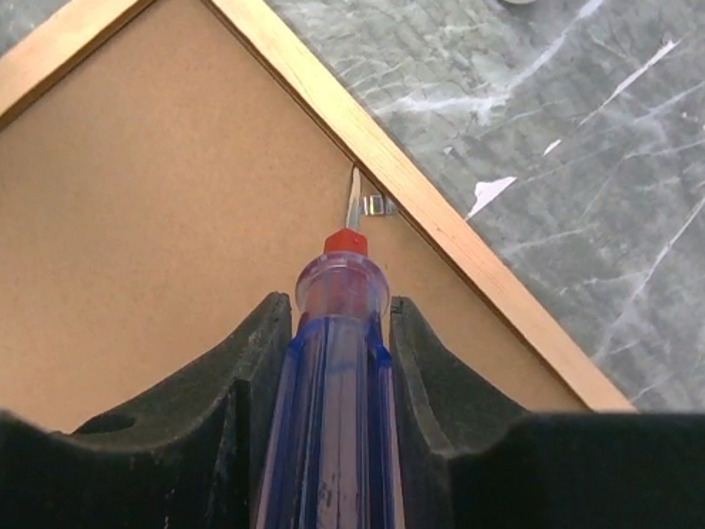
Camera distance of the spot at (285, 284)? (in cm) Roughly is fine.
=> Estimated at 24 centimetres.
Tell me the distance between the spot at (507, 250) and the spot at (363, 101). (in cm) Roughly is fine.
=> Roughly 9 centimetres in a straight line.
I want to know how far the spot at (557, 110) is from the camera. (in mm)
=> That's 279 millimetres.
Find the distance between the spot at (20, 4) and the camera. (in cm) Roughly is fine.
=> I'd say 23 centimetres.
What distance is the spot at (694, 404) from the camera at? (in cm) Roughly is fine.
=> 30 centimetres, roughly.
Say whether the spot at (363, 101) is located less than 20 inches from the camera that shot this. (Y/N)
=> Y
